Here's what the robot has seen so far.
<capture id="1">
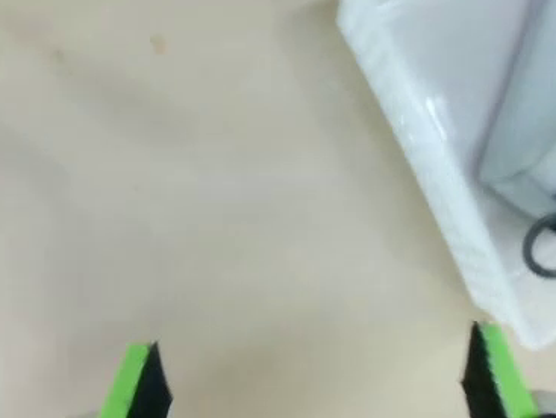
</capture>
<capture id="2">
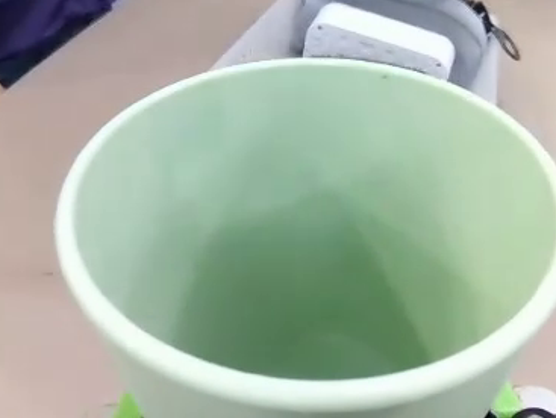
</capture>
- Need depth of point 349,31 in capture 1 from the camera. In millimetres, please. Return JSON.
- {"answer_mm": 292}
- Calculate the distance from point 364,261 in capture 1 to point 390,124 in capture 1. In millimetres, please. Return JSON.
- {"answer_mm": 81}
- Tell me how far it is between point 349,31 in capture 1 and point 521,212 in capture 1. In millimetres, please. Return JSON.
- {"answer_mm": 157}
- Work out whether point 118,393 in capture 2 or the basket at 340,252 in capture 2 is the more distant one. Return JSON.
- {"answer": "point 118,393 in capture 2"}
